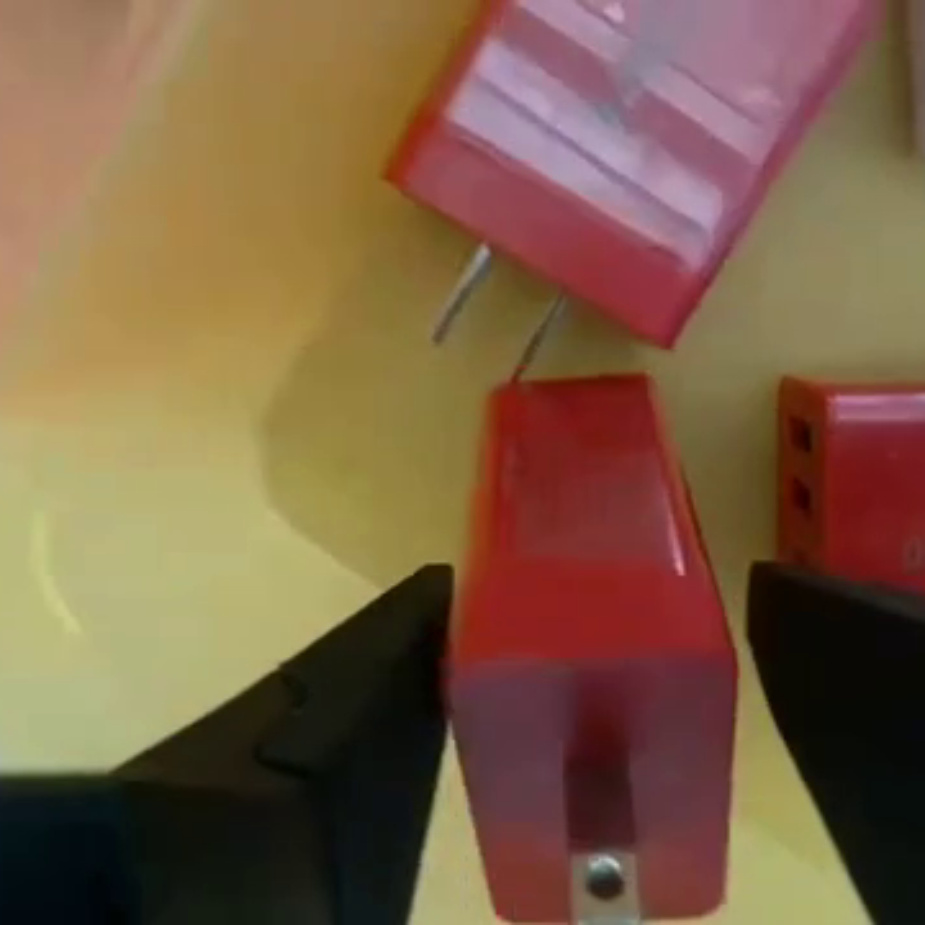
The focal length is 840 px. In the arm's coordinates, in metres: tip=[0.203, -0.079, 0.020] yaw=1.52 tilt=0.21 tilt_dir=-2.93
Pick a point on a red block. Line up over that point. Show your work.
Red block: pixel (592, 671)
Where the gripper would land: (613, 603)
Offset right in the image ≈ -0.003 m
Offset up in the image ≈ 0.005 m, after correcting for the viewing angle (in raw pixels, the point is below the landing spot)
Image right, in the arm's axes = (cos(yaw), sin(yaw)) = (cos(1.52), sin(1.52)) = (0.051, 0.999)
Image up, in the arm's axes = (-sin(yaw), cos(yaw)) = (-0.999, 0.051)
Move = offset right × image right + offset up × image up = -0.003 × (0.051, 0.999) + 0.005 × (-0.999, 0.051) = (-0.005, -0.003) m
Goal = tip + move = (0.203, -0.079) + (-0.005, -0.003) = (0.198, -0.082) m
Distance to move = √((-0.005)² + (-0.003)²) = 0.006 m
Lined up to begin with (within 0.02 m)? 0.006 < 0.02, so yes
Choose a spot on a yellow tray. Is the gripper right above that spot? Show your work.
Yellow tray: pixel (204, 471)
Where the gripper would land: (613, 603)
Offset right in the image ≈ -0.070 m
Offset up in the image ≈ 0.011 m
Image right, in the arm's axes = (cos(yaw), sin(yaw)) = (cos(1.52), sin(1.52)) = (0.051, 0.999)
Image up, in the arm's axes = (-sin(yaw), cos(yaw)) = (-0.999, 0.051)
Move = offset right × image right + offset up × image up = -0.070 × (0.051, 0.999) + 0.011 × (-0.999, 0.051) = (-0.015, -0.069) m
Goal = tip + move = (0.203, -0.079) + (-0.015, -0.069) = (0.188, -0.148) m
Distance to move = √((-0.015)² + (-0.069)²) = 0.071 m
Lined up (within 0.02 m)? 0.071 ≥ 0.02, so no
